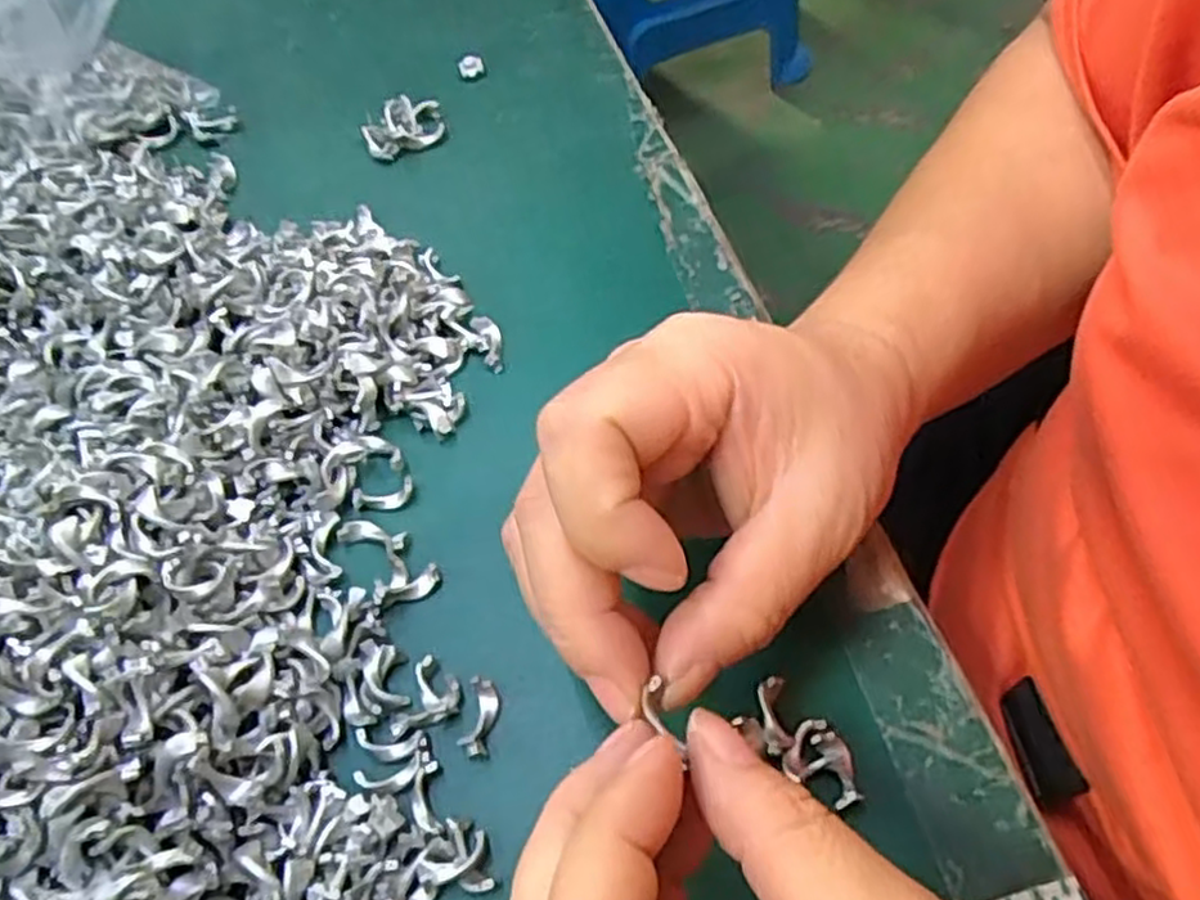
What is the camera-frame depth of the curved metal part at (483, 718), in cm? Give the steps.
Edges: (489, 680), (470, 759)
Physical span across the view ≈ 2.2 cm
Span in pixels = √((489 − 470)² + (759 − 680)²) = 81 px
Focal length ≈ 880 px
Distance from the camera = focal length × physical span ÷ span in pixels = 880 × 2.2 ÷ 81 = 23.9 cm
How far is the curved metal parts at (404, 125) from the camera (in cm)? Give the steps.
Edges: (362, 140), (441, 112)
Physical span across the view ≈ 3.4 cm
Span in pixels = √((441 − 362)² + (140 − 112)²) = 84 px
Distance from the camera = focal length × physical span ÷ span in pixels = 880 × 3.4 ÷ 84 = 35.6 cm
